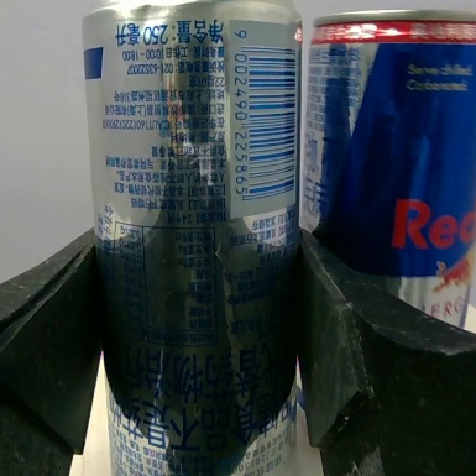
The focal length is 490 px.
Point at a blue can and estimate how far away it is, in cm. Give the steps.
Position in the image: (401, 88)
Edges: (377, 276), (411, 9)
Size in the image = sqrt((411 - 377)^2 + (276 - 9)^2) = 269 px
Physical size: about 7.5 cm
Depth = focal length * physical size / size in the image = 490 * 7.5 / 269 = 13.7 cm
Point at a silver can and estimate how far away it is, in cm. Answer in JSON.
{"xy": [192, 63], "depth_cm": 9.7}
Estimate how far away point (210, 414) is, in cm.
10.9
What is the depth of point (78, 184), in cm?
37.6
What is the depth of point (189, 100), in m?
0.098
